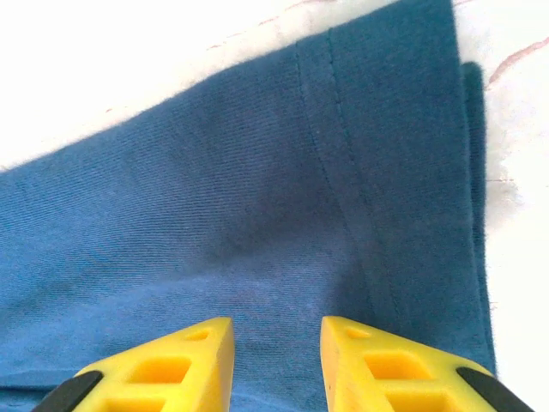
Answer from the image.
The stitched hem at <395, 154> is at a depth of 6.5 cm.
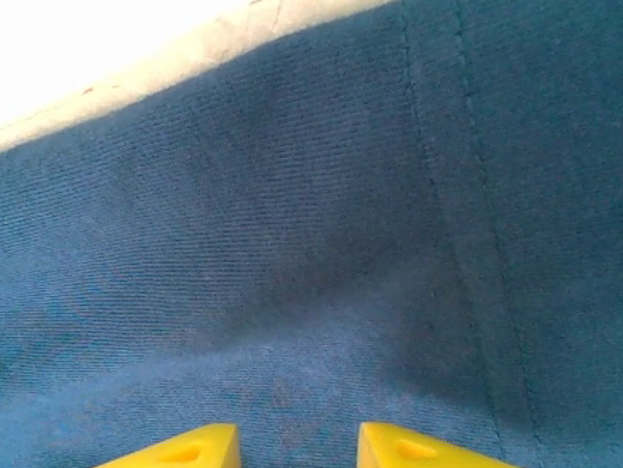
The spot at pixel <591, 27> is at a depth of 6.2 cm.
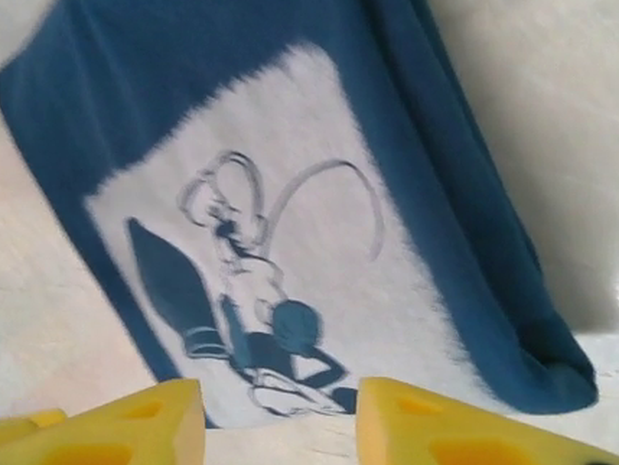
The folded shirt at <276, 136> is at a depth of 18.6 cm.
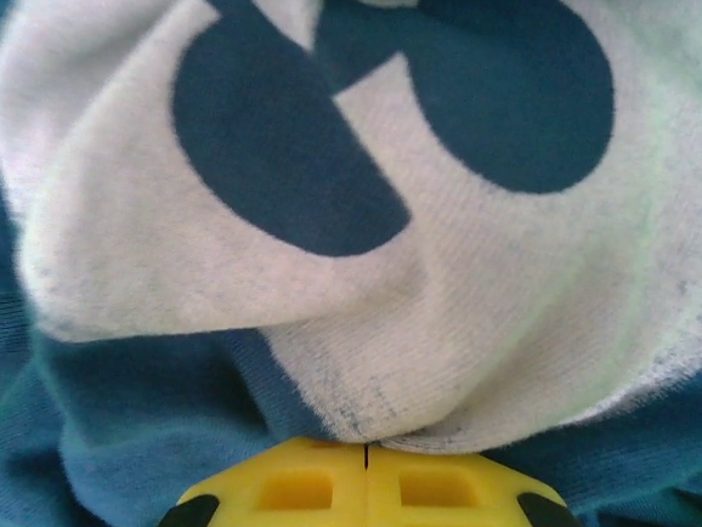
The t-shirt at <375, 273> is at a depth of 6.4 cm.
